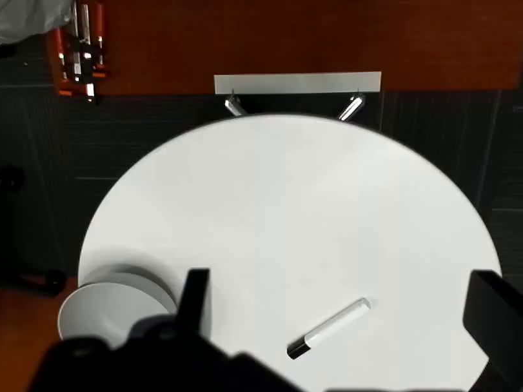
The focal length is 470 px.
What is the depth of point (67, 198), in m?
1.531
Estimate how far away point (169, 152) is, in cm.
58.5
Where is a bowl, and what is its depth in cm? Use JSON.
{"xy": [109, 307], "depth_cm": 64.1}
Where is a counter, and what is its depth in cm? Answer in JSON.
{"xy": [283, 194], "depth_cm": 59.8}
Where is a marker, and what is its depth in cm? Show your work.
Position in the image: (328, 327)
Edge pixels: (288, 354), (368, 301)
Size in pixels = √((368 − 288)² + (354 − 301)²) = 96 px
Physical size ≈ 14.0 cm
Distance from the camera = focal length × physical size / size in pixels = 470 × 14.0 / 96 = 68.5 cm
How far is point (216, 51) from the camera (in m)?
1.274
